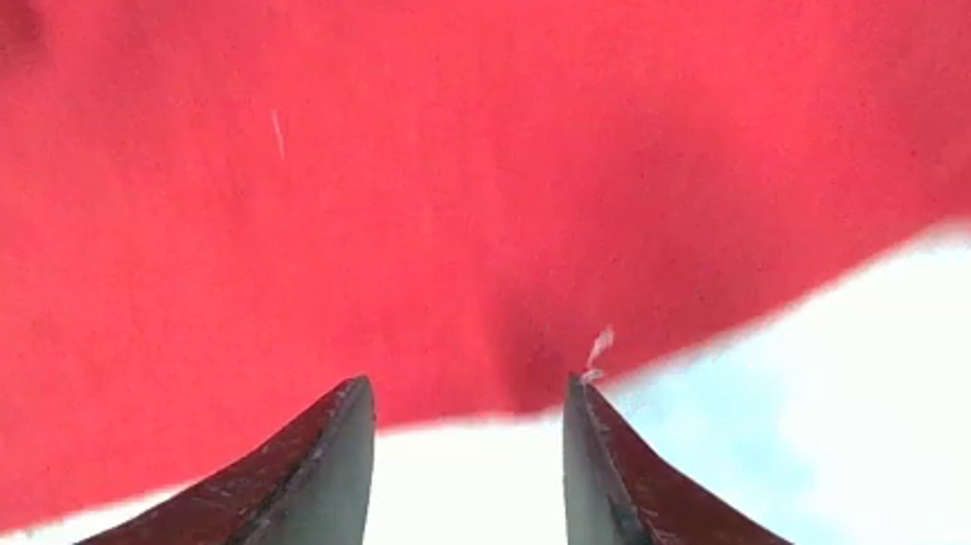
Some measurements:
- how much to nudge the hand left or right for the red cloth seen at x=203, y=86
(in millimeters)
- Left by 55 mm
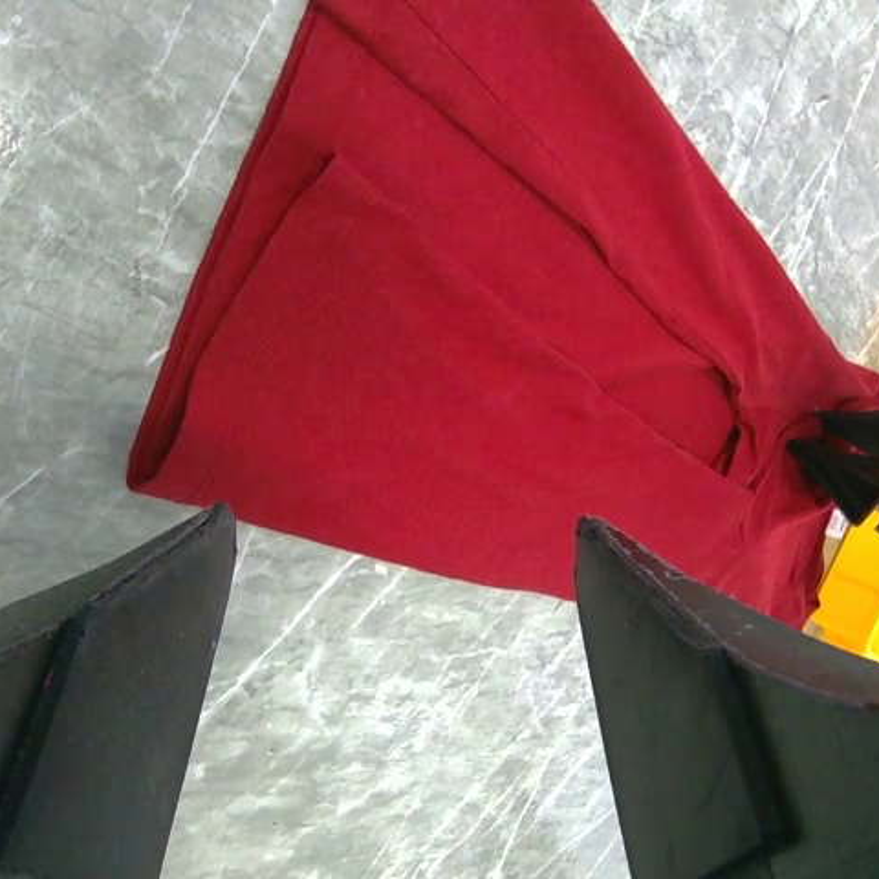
- how much to nudge the hand left or right for the red cloth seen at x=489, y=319
(in millimeters)
- Right by 30 mm
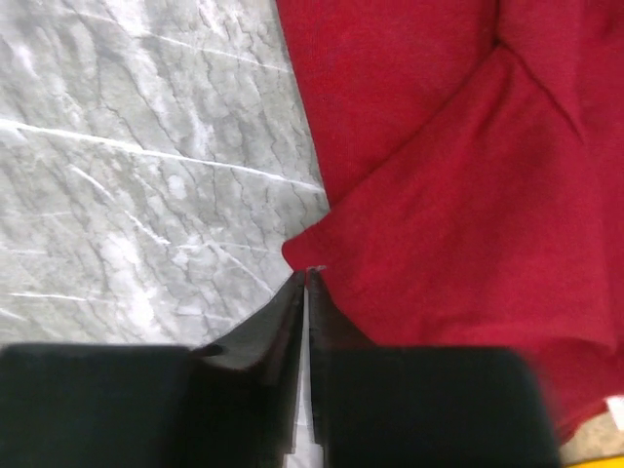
- how much to nudge the hand left or right for the red cloth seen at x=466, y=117
(in millimeters)
- Right by 53 mm
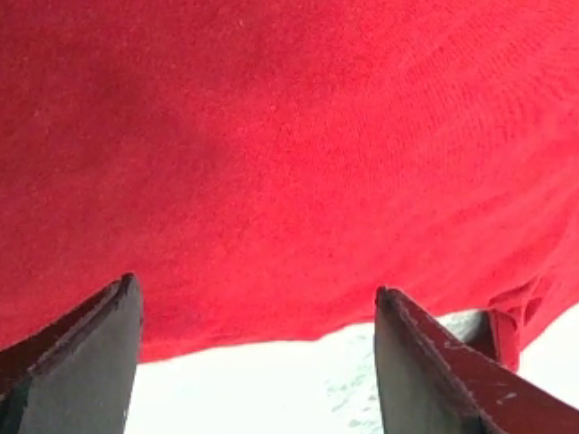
- how much to nudge the hand left or right for the red cloth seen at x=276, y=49
(in millimeters)
- Right by 3 mm
